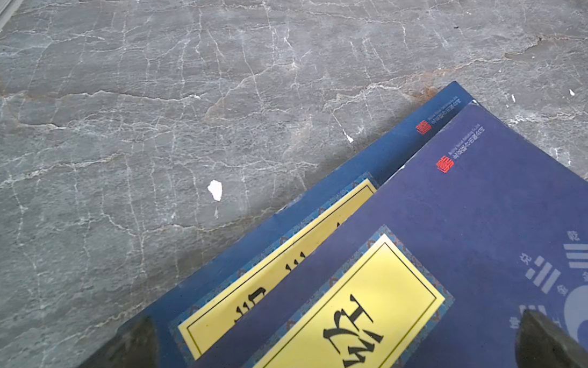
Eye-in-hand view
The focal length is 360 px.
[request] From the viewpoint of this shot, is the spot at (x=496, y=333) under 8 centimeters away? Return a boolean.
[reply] False
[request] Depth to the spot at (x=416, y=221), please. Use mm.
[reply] 143 millimeters.
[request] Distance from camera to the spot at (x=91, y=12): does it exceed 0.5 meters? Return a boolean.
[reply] False
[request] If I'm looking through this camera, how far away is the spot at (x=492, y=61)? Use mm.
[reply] 214 millimeters.
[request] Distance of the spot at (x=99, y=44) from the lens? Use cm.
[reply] 22.6 centimeters.
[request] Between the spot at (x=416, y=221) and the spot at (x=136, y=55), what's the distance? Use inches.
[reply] 7.2 inches.
